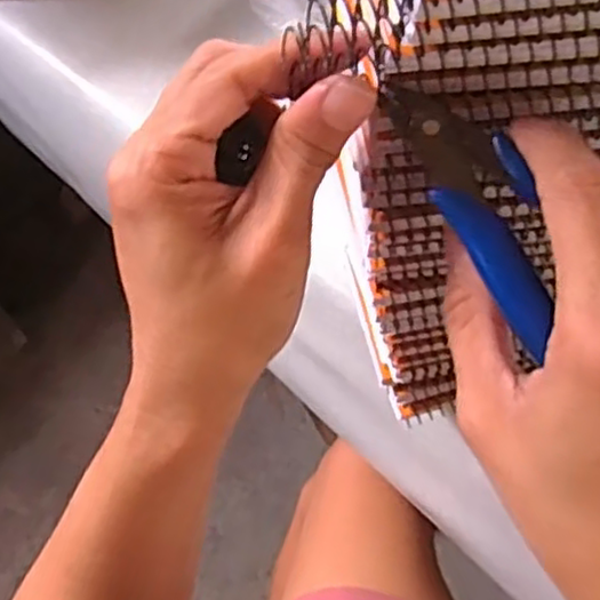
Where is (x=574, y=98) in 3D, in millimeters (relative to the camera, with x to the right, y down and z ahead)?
(84, -63, 227)

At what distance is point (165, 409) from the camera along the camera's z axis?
0.775 ft

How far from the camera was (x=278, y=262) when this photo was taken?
21.5 cm

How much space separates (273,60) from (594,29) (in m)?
0.089

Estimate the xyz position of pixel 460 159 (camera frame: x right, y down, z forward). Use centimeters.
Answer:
(4.5, -4.1, 21.3)

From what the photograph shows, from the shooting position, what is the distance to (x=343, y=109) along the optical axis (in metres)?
0.201

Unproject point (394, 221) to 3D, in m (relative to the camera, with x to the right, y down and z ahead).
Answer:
(0.034, -0.030, 0.273)

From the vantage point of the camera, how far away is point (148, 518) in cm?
25.5

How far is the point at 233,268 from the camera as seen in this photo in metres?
0.213

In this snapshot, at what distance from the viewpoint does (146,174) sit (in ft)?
0.675

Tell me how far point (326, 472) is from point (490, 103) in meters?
0.440

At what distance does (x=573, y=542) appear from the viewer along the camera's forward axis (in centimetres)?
19.8

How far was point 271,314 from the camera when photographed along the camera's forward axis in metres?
0.222

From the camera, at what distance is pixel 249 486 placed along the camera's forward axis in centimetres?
121.9

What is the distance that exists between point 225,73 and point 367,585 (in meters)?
0.436
